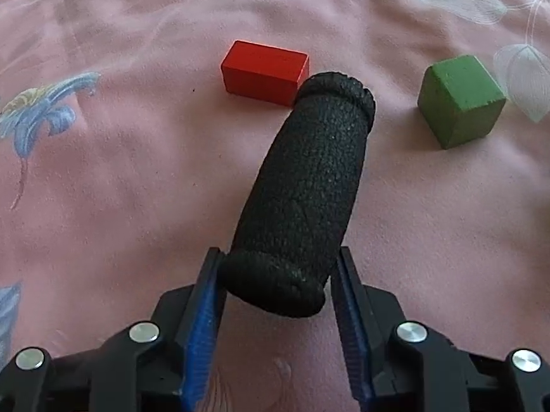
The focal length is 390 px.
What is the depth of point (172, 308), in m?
0.089
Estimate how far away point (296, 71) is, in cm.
17.7
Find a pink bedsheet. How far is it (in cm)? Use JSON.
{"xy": [25, 150], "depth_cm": 17.3}
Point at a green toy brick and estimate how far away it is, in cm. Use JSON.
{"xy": [462, 102], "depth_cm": 15.0}
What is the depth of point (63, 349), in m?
0.123
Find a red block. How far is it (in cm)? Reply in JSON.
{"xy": [254, 70], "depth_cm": 17.9}
